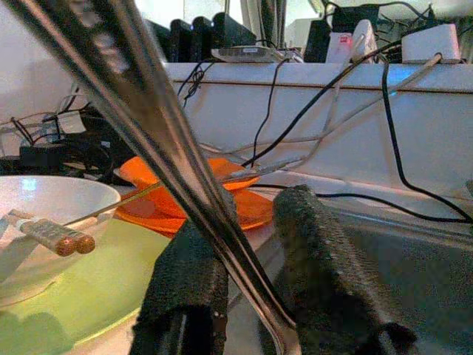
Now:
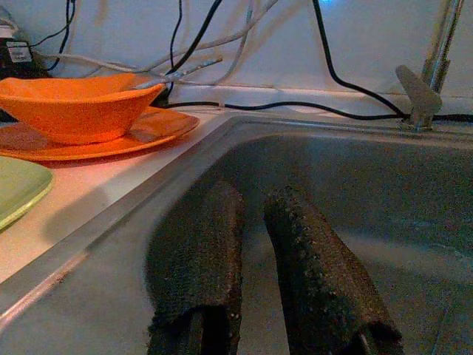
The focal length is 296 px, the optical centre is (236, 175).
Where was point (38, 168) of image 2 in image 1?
[165, 242]
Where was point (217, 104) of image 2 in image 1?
hidden
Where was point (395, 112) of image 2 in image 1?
[464, 218]
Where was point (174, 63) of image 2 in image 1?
[257, 151]
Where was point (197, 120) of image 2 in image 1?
hidden
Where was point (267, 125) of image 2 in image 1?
[337, 216]
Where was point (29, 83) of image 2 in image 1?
hidden
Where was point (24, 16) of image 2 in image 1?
hidden
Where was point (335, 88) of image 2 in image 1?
[402, 187]
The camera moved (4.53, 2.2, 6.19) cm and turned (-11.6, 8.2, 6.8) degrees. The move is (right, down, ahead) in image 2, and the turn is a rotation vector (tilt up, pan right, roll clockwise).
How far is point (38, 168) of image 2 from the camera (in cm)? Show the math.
Same point in image 1: (165, 242)
Lens distortion: small
Without the rotation = (165, 242) rotated by (11.6, -8.2, -6.8) degrees = (126, 193)
Parallax in x = 126 - 38 = 88 px
Pixels from centre = 126 - 236 = -110 px
Depth = (focal length × move right - pixels from centre × move ahead) / parallax = (296 × 4.53 - (-110) × 6.19) / 88 = (1340.88 - (-680.9)) / 88 = 2021.78 / 88 = 23.0 cm
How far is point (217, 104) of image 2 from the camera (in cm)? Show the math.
Same point in image 1: hidden, so can't triangulate
Estimated depth ≈ 48.6 cm
